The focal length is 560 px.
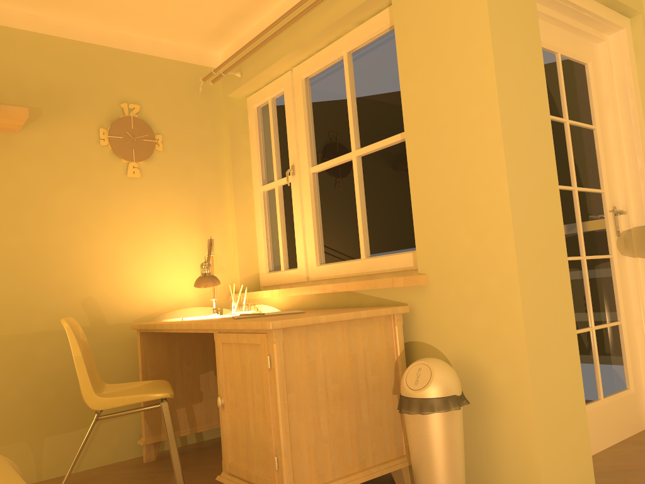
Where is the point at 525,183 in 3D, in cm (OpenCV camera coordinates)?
(74, -21, 203)

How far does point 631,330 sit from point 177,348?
7.73ft

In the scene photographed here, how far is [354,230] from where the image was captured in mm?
2849

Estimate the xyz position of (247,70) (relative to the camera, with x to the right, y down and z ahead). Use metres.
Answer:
(-0.45, -1.03, 3.37)

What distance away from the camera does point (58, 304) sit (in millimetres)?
2874

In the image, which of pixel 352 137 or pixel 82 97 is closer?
pixel 352 137

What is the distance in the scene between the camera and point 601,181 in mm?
2836

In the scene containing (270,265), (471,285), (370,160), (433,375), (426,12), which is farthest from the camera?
(270,265)

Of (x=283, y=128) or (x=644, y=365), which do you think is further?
(x=283, y=128)

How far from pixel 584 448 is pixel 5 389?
2.57 m

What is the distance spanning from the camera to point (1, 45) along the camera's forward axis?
2.86 meters

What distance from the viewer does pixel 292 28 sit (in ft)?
9.82

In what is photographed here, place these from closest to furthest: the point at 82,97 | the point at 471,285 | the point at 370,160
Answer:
the point at 471,285 < the point at 370,160 < the point at 82,97

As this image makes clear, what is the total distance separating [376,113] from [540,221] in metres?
1.01

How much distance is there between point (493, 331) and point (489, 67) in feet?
3.12

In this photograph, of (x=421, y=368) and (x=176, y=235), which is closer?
(x=421, y=368)

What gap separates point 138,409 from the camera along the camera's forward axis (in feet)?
7.54

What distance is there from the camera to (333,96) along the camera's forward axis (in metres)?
2.97

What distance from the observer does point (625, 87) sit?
9.48ft

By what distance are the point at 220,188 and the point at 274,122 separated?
54 cm

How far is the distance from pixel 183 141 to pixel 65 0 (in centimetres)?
95

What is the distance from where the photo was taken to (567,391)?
2033mm

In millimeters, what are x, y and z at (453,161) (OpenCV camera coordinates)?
(504, -309, 2152)
